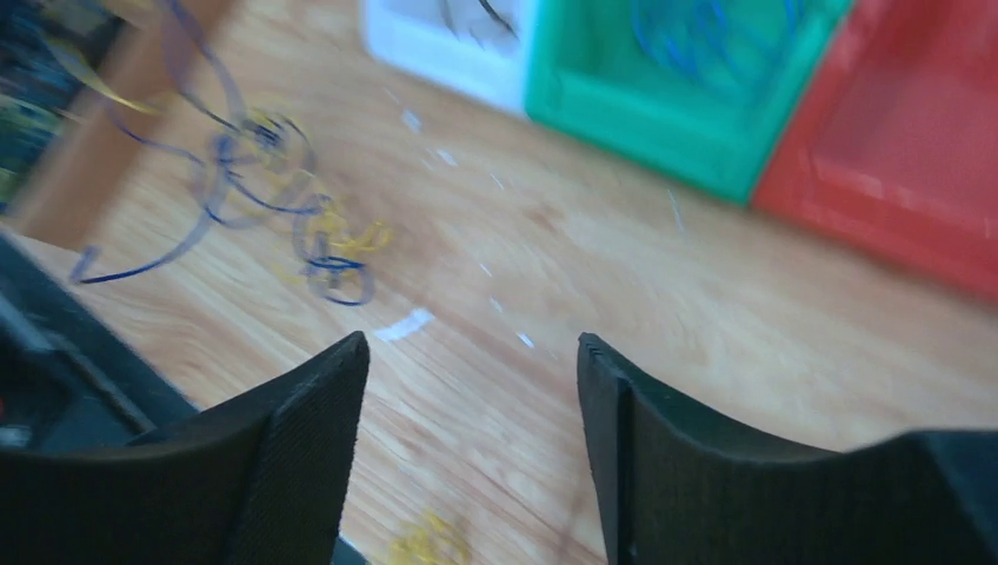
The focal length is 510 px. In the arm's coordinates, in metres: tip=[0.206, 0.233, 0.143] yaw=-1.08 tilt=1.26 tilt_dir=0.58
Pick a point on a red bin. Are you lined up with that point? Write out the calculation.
Red bin: pixel (885, 118)
Spot straight below the gripper: (548, 403)
Gap right in the picture ≈ 0.175 m
Gap up in the picture ≈ 0.129 m
Picture right, in the arm's axes = (cos(yaw), sin(yaw)) = (cos(-1.08), sin(-1.08)) = (0.471, -0.882)
Picture up, in the arm's axes = (-sin(yaw), cos(yaw)) = (0.882, 0.471)
Move = gap right · picture right + gap up · picture up = 0.175 · (0.471, -0.882) + 0.129 · (0.882, 0.471) = (0.196, -0.094) m
Goal = tip + move = (0.206, 0.233) + (0.196, -0.094) = (0.402, 0.139) m
Length of the move = √(0.196² + (-0.094)²) = 0.217 m
Lined up (within 0.02 m)? 0.217 ≥ 0.02, so no
